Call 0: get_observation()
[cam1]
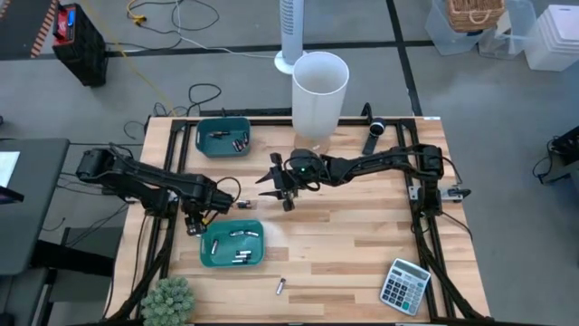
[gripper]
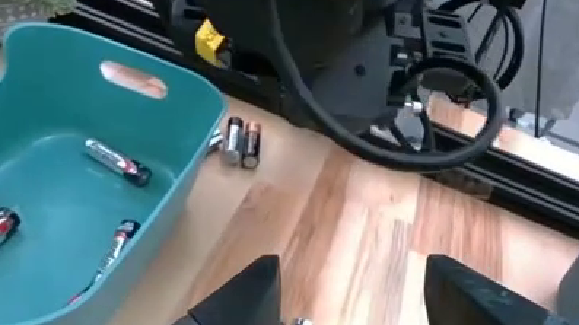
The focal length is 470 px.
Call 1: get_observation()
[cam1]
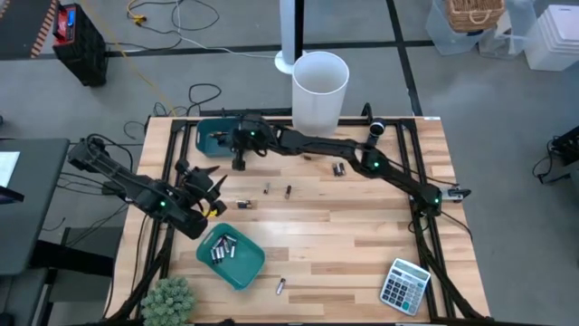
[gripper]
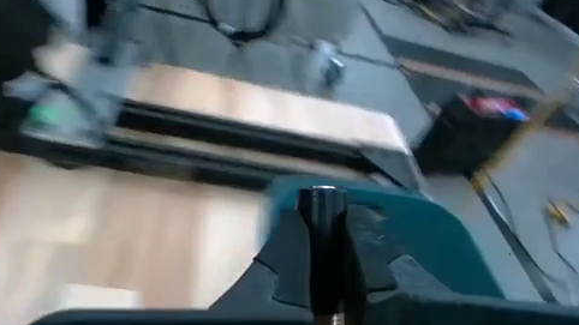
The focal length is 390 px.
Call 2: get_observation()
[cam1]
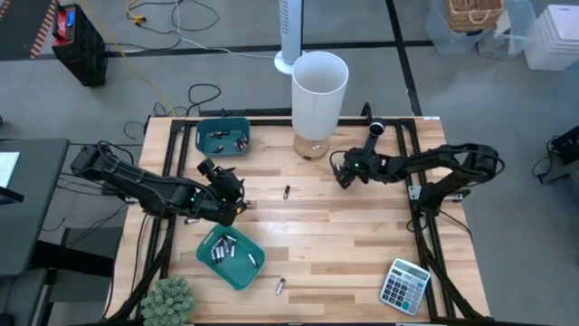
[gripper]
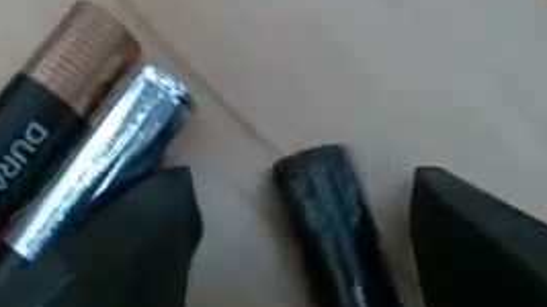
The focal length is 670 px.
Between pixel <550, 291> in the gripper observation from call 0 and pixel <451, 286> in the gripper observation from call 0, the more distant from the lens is pixel <550, 291> in the gripper observation from call 0.
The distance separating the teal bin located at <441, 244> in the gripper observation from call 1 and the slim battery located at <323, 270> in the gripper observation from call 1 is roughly 0.23 meters.
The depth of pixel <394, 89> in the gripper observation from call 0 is 0.24 meters.
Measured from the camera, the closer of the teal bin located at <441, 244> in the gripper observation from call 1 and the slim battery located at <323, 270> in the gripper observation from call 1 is the slim battery.
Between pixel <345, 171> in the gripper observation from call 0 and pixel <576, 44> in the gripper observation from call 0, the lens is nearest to pixel <345, 171> in the gripper observation from call 0.
